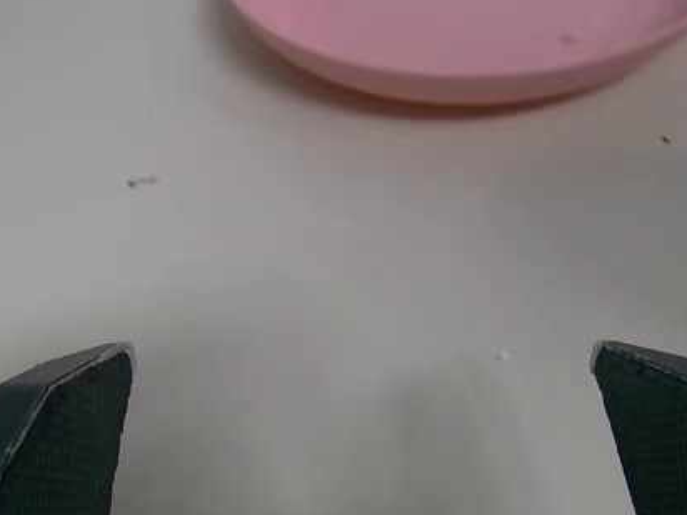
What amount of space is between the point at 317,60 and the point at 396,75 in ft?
0.098

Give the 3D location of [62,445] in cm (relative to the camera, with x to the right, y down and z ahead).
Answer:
(-3.2, 2.1, 7.1)

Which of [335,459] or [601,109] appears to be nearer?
[335,459]

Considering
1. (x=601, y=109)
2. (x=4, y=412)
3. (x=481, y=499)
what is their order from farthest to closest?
(x=601, y=109), (x=481, y=499), (x=4, y=412)

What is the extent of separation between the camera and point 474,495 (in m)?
0.136

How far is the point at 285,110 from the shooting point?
0.241m

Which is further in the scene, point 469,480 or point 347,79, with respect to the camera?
point 347,79

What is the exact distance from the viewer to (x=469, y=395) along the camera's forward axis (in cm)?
15.6

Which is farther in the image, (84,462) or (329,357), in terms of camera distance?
(329,357)

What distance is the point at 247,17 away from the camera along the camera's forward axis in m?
0.251

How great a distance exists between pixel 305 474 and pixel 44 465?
8.4 centimetres

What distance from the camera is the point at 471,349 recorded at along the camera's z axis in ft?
0.544

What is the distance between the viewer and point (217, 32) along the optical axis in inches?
10.91

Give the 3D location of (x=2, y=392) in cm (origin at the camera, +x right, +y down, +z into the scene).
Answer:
(-3.9, 1.6, 7.2)

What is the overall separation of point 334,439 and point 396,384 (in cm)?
2.1

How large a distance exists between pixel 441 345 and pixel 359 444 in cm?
3.4

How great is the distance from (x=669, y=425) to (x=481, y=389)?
76 mm

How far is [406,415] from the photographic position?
0.505 ft

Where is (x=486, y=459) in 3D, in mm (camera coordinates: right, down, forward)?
(31, 44, 143)

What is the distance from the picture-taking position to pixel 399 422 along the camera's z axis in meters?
0.153

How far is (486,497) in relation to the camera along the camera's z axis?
5.32 inches

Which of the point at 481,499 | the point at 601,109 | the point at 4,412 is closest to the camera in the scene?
the point at 4,412

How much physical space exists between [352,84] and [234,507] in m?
0.151
